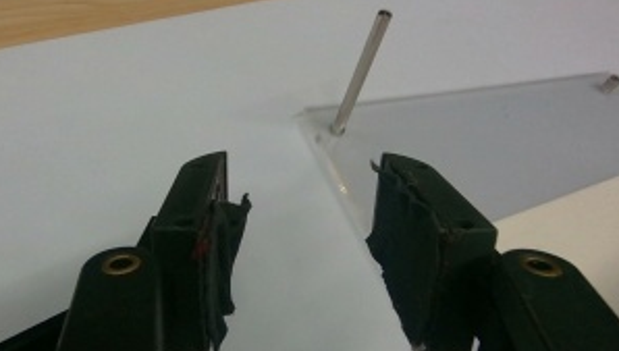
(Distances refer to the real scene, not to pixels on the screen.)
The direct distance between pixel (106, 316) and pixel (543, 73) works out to 350 millimeters.
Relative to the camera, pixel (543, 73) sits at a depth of 336 millimeters.
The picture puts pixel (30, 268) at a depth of 155 millimeters.
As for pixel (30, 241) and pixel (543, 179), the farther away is pixel (543, 179).
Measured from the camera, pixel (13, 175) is 176 millimeters away.
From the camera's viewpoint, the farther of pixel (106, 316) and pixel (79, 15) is pixel (79, 15).
